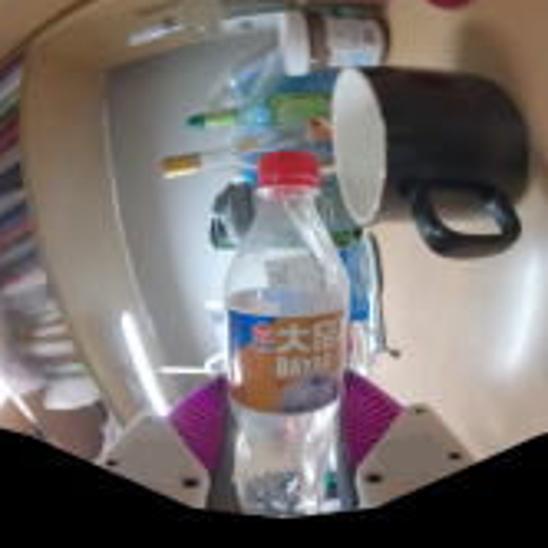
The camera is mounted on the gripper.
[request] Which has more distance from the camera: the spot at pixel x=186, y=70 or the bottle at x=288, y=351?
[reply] I'd go with the spot at pixel x=186, y=70.
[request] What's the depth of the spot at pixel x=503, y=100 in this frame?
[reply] That's 9.8 centimetres.
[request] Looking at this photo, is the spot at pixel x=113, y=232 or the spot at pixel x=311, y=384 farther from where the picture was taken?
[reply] The spot at pixel x=113, y=232 lies farther out.
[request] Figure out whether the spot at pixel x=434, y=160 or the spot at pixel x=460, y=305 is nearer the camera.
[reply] The spot at pixel x=434, y=160 is closer.
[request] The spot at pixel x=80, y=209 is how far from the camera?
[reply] 39.5 centimetres.
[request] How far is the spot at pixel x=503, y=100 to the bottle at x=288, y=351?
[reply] I get 17.5 centimetres.
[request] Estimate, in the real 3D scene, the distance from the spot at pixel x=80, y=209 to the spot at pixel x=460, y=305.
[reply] Around 53.4 centimetres, point to point.
